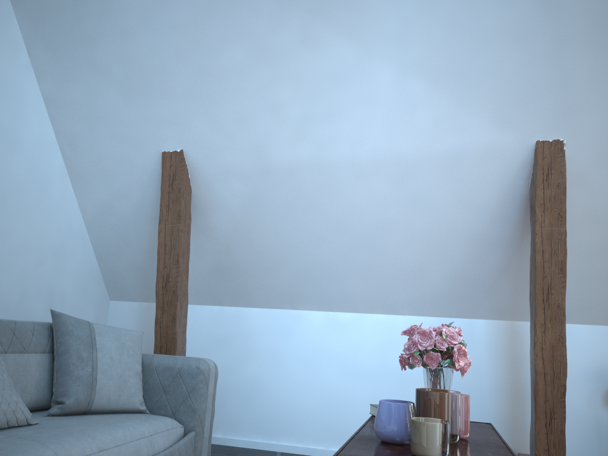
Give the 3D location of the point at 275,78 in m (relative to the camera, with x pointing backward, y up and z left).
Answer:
(-2.98, 0.85, 0.16)

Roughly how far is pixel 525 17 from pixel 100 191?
2.81 metres

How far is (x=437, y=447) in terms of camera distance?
123 centimetres

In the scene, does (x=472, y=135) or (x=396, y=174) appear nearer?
(x=472, y=135)

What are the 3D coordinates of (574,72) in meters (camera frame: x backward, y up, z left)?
(-2.63, 0.78, -1.35)

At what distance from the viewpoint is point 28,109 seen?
3.27 m

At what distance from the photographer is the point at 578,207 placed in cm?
295

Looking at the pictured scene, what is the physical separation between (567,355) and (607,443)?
0.53 m

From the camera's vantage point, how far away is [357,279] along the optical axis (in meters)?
3.51

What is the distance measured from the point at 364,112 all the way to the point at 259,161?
0.72 m

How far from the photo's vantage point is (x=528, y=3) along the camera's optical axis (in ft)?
8.33

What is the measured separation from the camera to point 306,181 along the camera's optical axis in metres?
3.25

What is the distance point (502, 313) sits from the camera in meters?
3.38

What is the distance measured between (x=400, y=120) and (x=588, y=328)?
1773 millimetres

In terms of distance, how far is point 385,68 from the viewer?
2.83 meters

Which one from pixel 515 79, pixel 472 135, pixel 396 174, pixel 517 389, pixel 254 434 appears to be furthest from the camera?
pixel 254 434

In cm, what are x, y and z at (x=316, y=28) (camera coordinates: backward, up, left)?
(-281, 106, -7)

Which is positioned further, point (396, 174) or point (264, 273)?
point (264, 273)

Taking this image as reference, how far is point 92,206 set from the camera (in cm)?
371

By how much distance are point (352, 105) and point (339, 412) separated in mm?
2001

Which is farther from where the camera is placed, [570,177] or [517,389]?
[517,389]

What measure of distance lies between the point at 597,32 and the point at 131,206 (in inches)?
115

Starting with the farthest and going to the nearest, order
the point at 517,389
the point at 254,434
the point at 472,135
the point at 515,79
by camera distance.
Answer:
the point at 254,434, the point at 517,389, the point at 472,135, the point at 515,79
